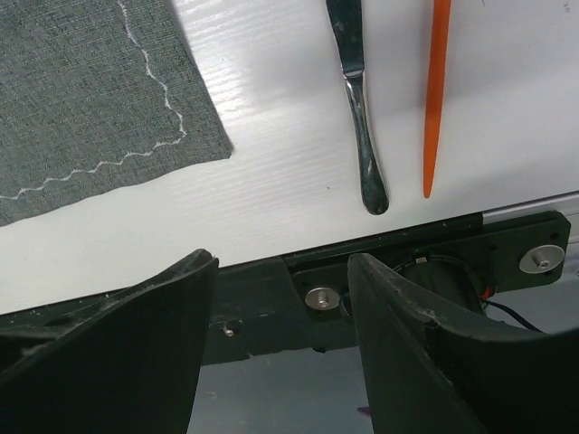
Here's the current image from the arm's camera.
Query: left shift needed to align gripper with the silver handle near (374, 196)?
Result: no
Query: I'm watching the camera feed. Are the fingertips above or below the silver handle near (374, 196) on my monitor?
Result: below
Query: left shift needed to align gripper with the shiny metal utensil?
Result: no
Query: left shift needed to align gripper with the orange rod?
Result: no
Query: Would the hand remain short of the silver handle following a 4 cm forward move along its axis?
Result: yes
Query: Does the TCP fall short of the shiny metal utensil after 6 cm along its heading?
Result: yes
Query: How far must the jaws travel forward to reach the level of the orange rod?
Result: approx. 9.5 cm
